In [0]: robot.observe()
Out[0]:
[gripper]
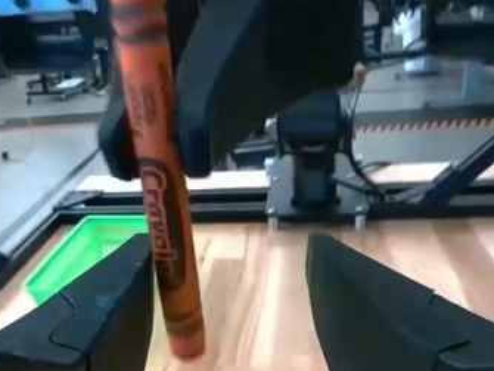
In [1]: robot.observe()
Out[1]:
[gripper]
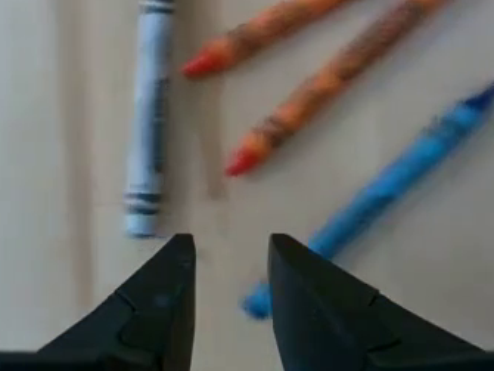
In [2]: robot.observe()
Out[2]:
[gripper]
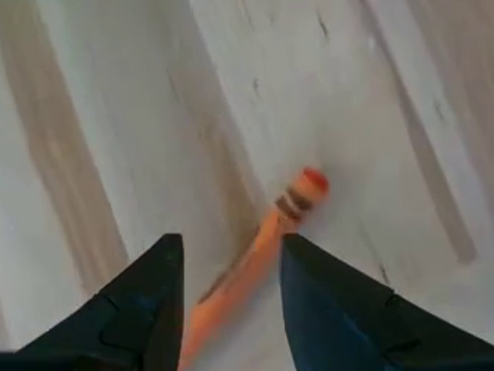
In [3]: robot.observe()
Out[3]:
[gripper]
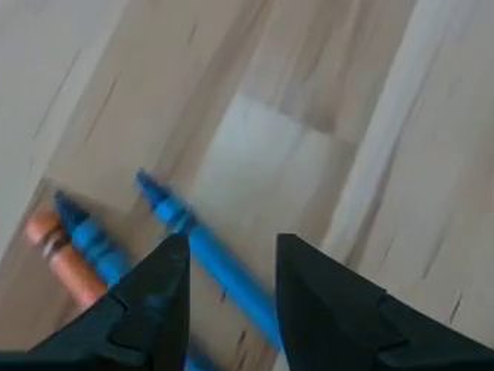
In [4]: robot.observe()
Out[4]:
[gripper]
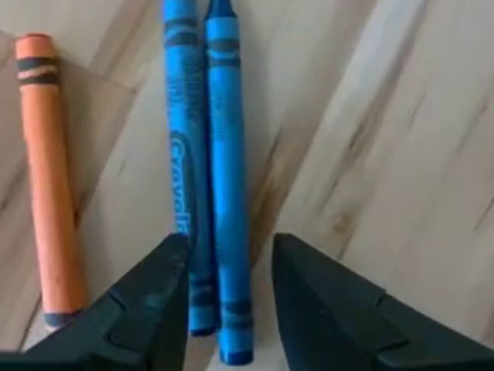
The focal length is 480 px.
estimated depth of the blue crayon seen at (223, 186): 11.2 cm
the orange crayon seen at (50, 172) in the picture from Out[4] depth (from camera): 11.0 cm
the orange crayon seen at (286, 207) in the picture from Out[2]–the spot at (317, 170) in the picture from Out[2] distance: 1.4 cm
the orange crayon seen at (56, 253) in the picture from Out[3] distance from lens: 13.6 cm
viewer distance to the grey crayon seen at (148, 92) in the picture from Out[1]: 14.2 cm
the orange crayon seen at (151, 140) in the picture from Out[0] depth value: 8.1 cm
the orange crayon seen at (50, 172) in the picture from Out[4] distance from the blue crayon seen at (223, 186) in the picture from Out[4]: 4.1 cm
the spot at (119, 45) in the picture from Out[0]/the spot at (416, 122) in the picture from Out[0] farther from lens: The spot at (416, 122) in the picture from Out[0]
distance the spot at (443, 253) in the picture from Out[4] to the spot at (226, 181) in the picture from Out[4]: 5.6 cm
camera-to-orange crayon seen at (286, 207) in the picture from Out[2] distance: 13.1 cm
